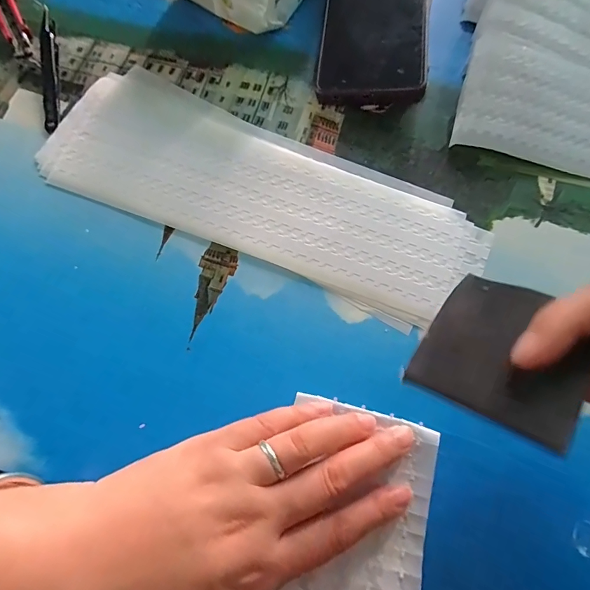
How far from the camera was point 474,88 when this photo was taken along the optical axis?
276 millimetres

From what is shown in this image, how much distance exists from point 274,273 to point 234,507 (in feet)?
0.44

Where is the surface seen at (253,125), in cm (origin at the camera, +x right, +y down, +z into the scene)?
(-3.0, -12.3, 28.3)

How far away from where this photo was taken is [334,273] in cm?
24.6

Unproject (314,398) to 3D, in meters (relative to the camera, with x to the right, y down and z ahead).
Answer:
(0.011, 0.059, 0.220)

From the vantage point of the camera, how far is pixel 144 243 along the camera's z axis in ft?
0.82

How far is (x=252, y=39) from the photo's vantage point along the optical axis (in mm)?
308

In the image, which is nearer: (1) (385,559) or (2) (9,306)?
(1) (385,559)

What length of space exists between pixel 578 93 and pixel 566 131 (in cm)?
3.2

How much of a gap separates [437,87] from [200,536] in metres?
0.33

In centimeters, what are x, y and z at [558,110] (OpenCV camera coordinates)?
(18.9, -13.2, 27.8)

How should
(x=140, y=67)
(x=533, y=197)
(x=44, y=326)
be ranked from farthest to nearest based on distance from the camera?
(x=140, y=67), (x=533, y=197), (x=44, y=326)

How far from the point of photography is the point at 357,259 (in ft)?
0.81

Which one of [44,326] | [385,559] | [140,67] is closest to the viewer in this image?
[385,559]

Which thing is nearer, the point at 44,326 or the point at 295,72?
the point at 44,326

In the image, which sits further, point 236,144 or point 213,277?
point 236,144

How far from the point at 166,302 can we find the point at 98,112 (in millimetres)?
152

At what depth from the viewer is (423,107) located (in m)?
0.29

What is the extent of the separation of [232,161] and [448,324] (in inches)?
7.08

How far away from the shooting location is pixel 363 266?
0.25m

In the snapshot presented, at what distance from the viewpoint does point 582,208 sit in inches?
10.53

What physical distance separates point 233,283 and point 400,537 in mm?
167

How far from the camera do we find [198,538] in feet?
0.52
